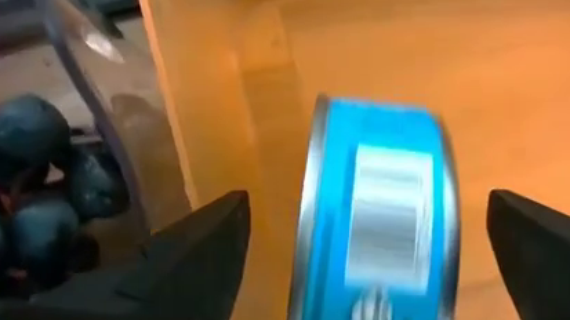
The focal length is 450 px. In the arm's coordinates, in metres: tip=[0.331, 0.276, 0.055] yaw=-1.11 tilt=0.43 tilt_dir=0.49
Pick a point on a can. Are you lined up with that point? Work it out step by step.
Can: pixel (381, 237)
Where the gripper would land: (372, 206)
Gap right in the picture: about 0.000 m
Gap up in the picture: about -0.004 m
Picture right, in the arm's axes = (cos(yaw), sin(yaw)) = (cos(-1.11), sin(-1.11)) = (0.445, -0.896)
Picture up, in the arm's axes = (-sin(yaw), cos(yaw)) = (0.896, 0.445)
Move = gap right * picture right + gap up * picture up = 0.000 * (0.445, -0.896) + (-0.004) * (0.896, 0.445) = (-0.004, -0.002) m
Target = tip + move = (0.331, 0.276) + (-0.004, -0.002) = (0.327, 0.274) m
Distance to move = sqrt((-0.004)^2 + (-0.002)^2) = 0.004 m
Lined up (within 0.02 m)? 0.004 < 0.02, so yes
